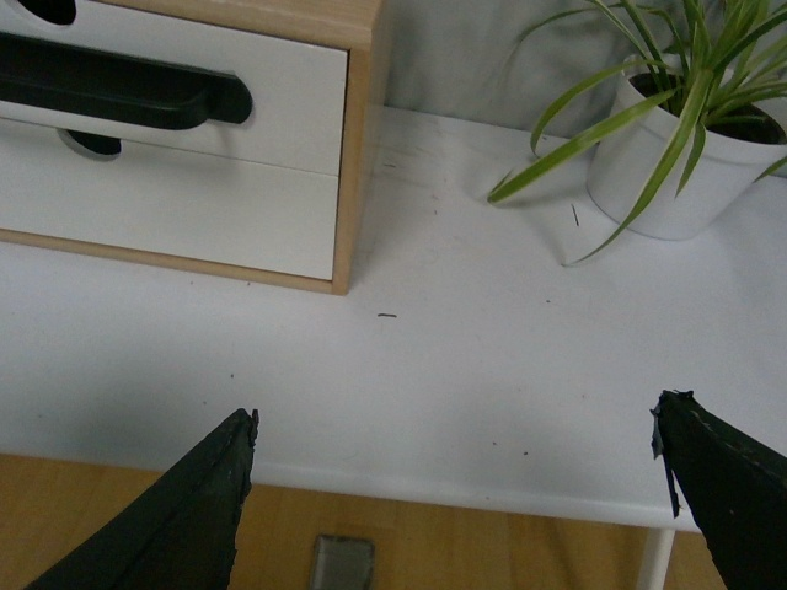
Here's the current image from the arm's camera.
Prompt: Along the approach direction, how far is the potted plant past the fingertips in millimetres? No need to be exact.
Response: 375 mm

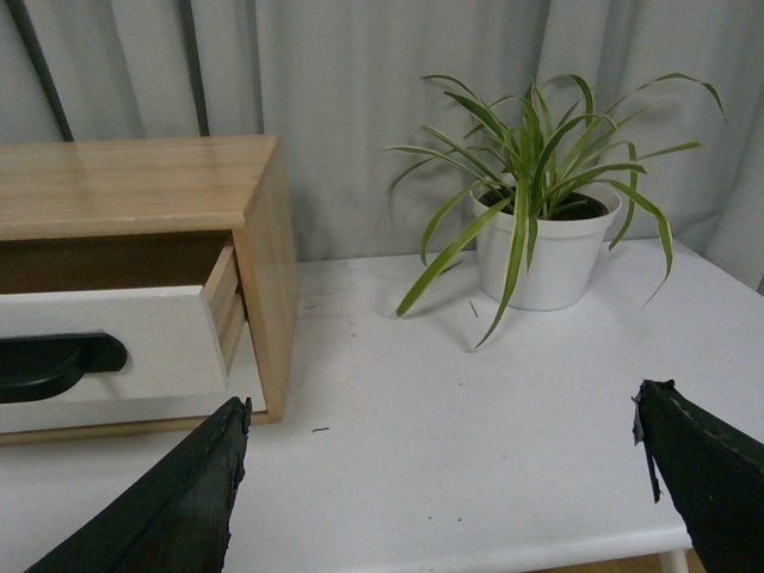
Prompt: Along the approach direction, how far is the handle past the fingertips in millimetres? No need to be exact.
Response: 129 mm

